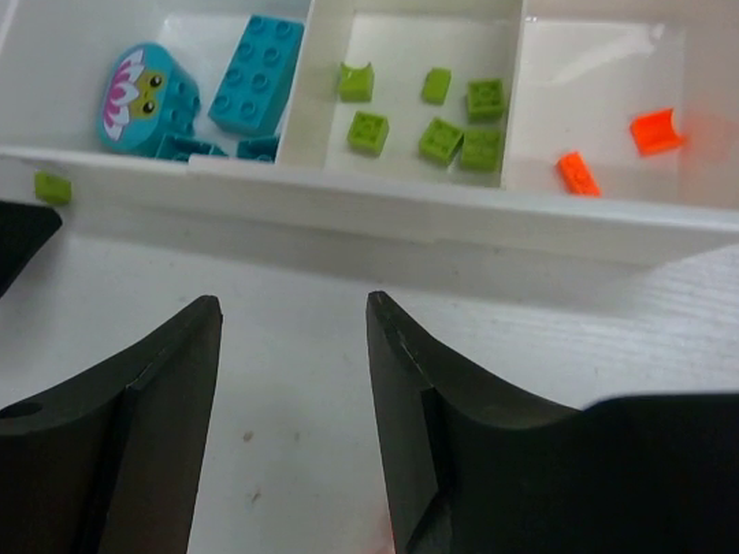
- Which side of the lime green brick at (368, 132), right or left as the camera sees it, would you poke so that it slides farther from the small orange lego at (654, 134)?
= right
- If you're looking at the lime green brick at (368, 132) in the image and want to look at the small orange lego at (654, 134) next, which way do you shift your gaze, left or right?
= right
